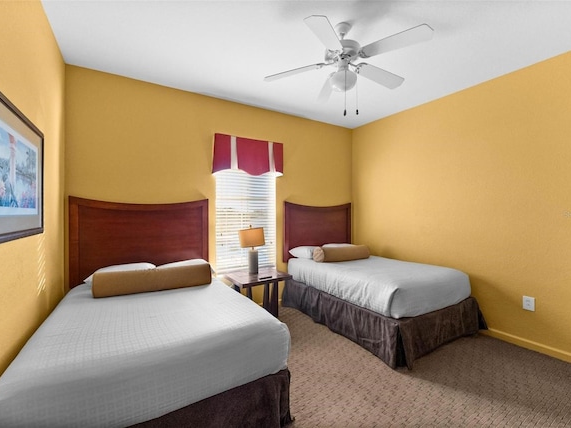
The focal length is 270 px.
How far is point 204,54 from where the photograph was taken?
2.25m

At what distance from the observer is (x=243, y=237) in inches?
115

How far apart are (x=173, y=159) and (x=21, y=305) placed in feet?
5.98

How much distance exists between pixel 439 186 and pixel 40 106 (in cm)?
365

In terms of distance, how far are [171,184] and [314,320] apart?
213 centimetres

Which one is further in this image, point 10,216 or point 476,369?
point 476,369

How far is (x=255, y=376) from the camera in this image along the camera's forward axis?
140 centimetres

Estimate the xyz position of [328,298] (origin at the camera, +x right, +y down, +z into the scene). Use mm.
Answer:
(443, 875, 2854)

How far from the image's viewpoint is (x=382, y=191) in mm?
3843

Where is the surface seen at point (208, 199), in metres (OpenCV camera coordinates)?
(-0.87, -0.16, 3.06)

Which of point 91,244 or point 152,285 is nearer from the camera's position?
point 152,285

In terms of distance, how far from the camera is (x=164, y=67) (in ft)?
8.04

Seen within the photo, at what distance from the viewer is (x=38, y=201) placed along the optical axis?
1579 millimetres

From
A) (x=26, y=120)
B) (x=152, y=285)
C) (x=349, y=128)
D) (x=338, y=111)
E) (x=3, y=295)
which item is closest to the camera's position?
(x=3, y=295)

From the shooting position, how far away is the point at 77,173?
95.3 inches

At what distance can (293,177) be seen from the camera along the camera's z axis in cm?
372

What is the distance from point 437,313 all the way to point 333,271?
3.20 ft

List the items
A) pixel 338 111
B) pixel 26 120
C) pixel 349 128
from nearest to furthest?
pixel 26 120
pixel 338 111
pixel 349 128

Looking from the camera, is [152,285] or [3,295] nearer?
[3,295]

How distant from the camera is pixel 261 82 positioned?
276cm

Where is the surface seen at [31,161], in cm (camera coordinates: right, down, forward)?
(-139, -29, 146)

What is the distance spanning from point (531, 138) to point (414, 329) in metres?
1.99

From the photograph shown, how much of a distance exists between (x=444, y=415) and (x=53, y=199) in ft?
9.90
